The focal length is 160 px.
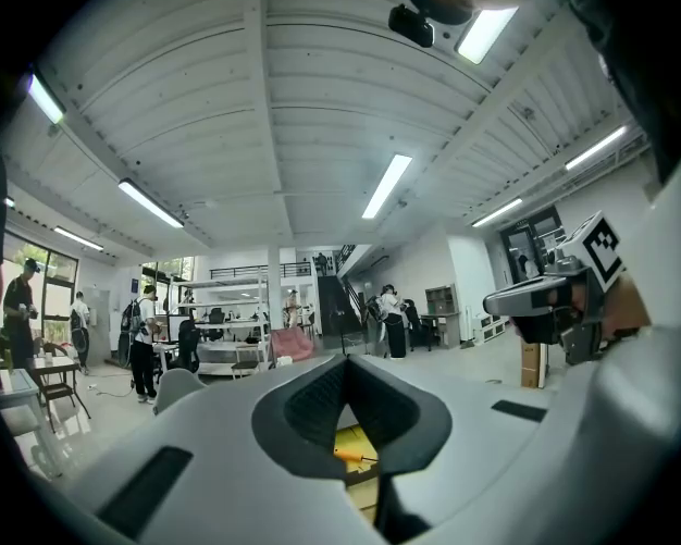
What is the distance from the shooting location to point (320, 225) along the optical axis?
3385 mm

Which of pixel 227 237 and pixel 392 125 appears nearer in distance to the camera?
pixel 392 125

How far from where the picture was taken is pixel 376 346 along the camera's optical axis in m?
3.395

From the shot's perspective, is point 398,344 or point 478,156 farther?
point 398,344

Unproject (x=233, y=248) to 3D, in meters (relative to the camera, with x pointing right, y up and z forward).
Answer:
(-2.400, 0.535, 3.312)

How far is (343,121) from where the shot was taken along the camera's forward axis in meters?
1.281

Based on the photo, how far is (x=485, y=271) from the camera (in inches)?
126.53

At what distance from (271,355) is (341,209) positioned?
3.212 metres

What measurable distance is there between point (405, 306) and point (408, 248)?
6.640 feet

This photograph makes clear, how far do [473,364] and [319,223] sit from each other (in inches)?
148.31

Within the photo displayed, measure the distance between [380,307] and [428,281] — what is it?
5.474 feet

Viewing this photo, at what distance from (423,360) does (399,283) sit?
2.714m

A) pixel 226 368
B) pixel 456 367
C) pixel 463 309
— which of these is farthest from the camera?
pixel 463 309

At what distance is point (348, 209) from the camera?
2.887m

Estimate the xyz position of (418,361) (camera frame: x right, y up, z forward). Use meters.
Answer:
(1.417, -1.644, 2.625)

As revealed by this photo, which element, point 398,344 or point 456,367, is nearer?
point 456,367

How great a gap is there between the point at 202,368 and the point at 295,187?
12.193 ft

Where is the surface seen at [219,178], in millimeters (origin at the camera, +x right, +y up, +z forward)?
(-1593, 1222, 1711)

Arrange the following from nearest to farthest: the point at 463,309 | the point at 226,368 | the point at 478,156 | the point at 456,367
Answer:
the point at 478,156, the point at 456,367, the point at 226,368, the point at 463,309

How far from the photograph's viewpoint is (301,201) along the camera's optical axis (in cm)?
252.9

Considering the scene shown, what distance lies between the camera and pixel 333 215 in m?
3.079

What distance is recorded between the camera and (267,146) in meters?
1.270

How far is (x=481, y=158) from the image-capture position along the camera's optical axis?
62.91 inches
